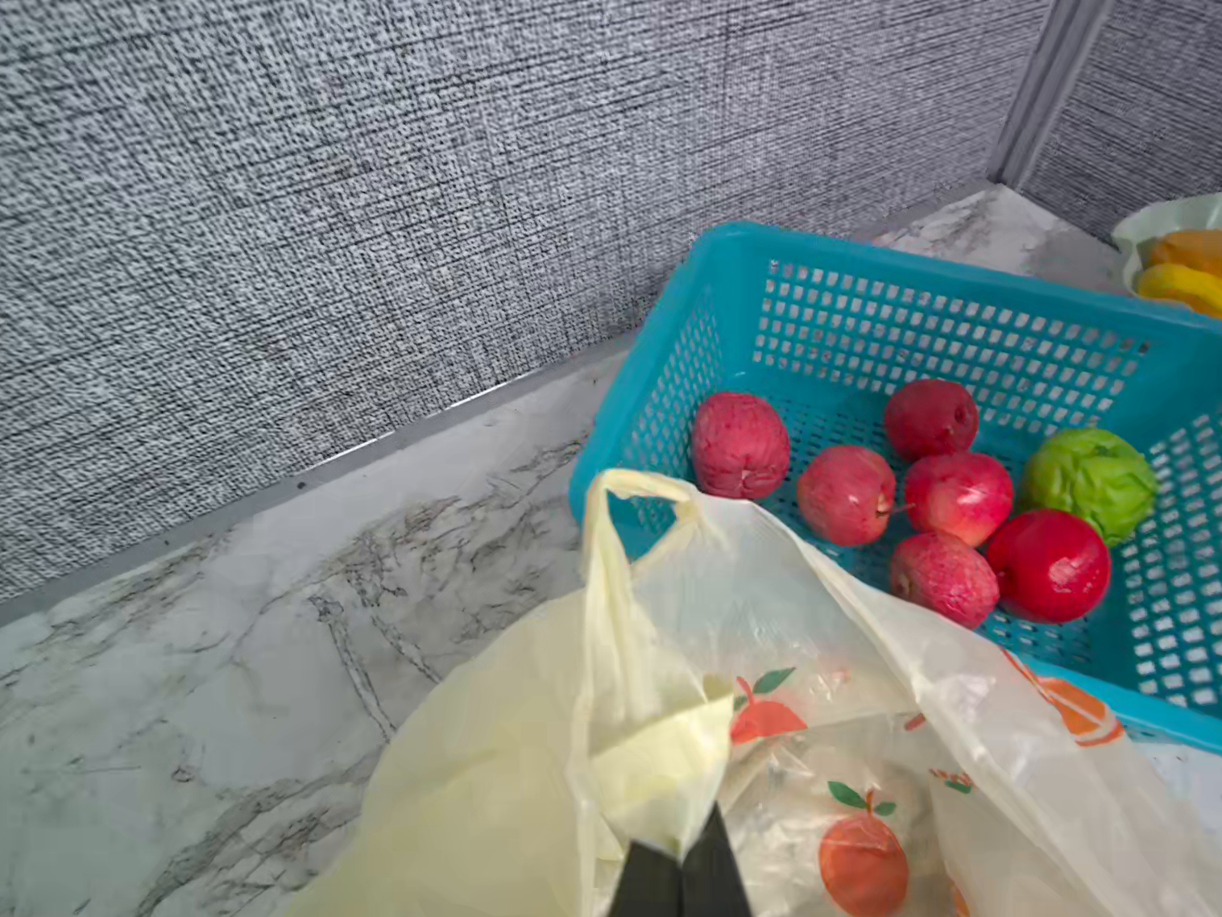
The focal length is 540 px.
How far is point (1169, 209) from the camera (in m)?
0.469
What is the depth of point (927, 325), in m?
0.390
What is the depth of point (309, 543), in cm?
35.7
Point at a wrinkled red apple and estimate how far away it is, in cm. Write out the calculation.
Location: (846, 488)
Edges: (830, 541), (861, 447)
Size in the image = √((861 − 830)² + (541 − 447)²) = 99 px
True size ≈ 5.8 cm
Depth = focal length × true size ÷ size in the image = 540 × 5.8 ÷ 99 = 31.6 cm
